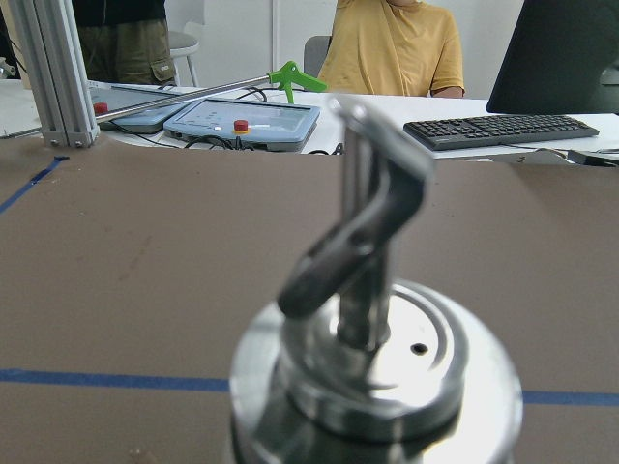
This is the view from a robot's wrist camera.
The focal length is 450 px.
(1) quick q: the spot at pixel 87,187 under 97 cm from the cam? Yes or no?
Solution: yes
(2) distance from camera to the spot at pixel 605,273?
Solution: 0.426 m
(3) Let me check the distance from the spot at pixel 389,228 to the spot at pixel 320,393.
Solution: 0.072 m
